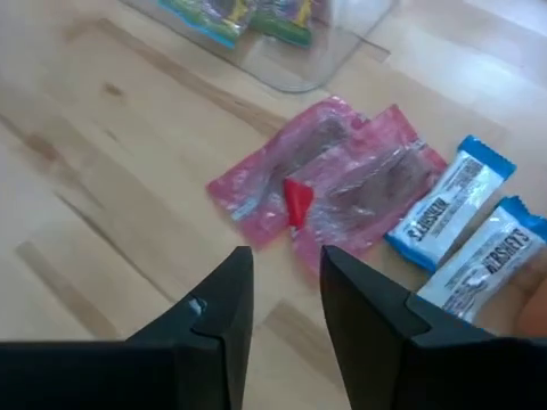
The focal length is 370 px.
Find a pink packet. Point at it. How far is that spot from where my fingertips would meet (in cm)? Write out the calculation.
Where the fingertips would meet: at (297, 266), depth: about 10.9 cm
Pink packet: at (245, 191), depth: about 23.9 cm
Forward = object depth - fingertip depth = 23.9 - 10.9 = 13.0 cm
Right of the fingertips: about -2.1 cm
Down from the fingertips: about -2.6 cm
Straight-line distance = sqrt(forward^2 + right^2 + down^2) = sqrt(13.0^2 + (-2.1)^2 + (-2.6)^2) = 13.4 cm
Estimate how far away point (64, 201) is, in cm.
25.1
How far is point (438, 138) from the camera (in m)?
0.24
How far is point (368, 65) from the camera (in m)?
0.27
